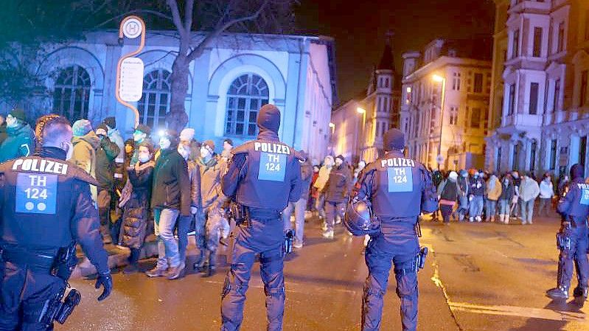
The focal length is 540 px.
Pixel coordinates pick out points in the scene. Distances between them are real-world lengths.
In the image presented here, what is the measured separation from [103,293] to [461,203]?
16943 millimetres

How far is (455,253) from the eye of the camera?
11508mm

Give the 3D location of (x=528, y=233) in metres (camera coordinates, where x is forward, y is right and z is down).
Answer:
(16.39, 7.03, 2.04)

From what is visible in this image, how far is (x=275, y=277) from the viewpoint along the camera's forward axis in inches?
201

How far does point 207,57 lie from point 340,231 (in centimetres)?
1343

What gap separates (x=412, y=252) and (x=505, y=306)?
9.09 feet

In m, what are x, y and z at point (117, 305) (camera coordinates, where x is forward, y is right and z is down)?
(6.05, -1.97, 1.56)

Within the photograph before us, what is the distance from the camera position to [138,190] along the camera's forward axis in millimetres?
7602

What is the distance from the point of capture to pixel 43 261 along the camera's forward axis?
355cm

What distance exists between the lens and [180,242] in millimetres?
7750

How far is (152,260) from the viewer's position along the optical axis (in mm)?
8750

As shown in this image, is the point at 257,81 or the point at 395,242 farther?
the point at 257,81

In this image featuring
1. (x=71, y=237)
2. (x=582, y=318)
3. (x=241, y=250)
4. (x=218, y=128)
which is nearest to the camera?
(x=71, y=237)

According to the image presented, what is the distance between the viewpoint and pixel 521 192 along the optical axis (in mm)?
19500

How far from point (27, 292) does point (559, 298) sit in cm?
710

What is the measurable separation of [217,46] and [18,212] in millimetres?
22307

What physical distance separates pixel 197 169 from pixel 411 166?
11.2 feet

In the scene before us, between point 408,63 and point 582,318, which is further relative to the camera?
point 408,63

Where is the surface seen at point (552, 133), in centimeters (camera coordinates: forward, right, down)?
(3128, 1481, -182)

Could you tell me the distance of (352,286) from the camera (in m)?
7.93

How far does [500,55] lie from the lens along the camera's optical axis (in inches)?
1538

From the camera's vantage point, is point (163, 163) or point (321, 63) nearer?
point (163, 163)

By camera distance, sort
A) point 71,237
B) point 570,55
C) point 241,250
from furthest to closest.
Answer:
point 570,55, point 241,250, point 71,237
